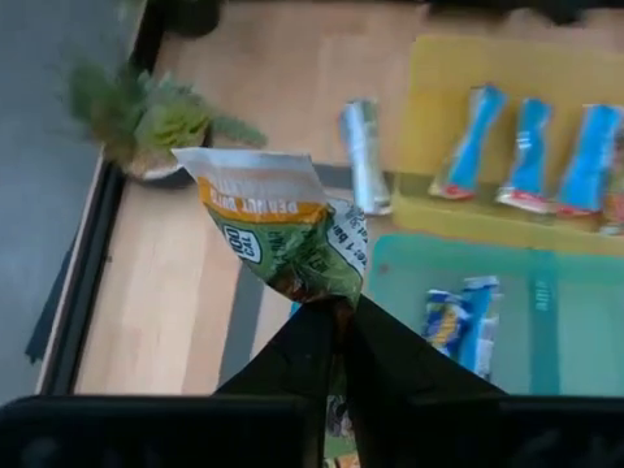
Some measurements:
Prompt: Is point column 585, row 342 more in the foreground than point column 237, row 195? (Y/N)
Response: N

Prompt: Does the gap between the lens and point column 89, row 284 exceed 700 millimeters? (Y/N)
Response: N

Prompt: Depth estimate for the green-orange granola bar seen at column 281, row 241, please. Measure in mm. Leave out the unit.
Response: 93

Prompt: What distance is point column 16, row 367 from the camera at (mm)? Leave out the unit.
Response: 1250

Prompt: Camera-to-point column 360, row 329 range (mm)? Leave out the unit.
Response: 83

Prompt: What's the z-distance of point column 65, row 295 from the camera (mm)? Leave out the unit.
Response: 389

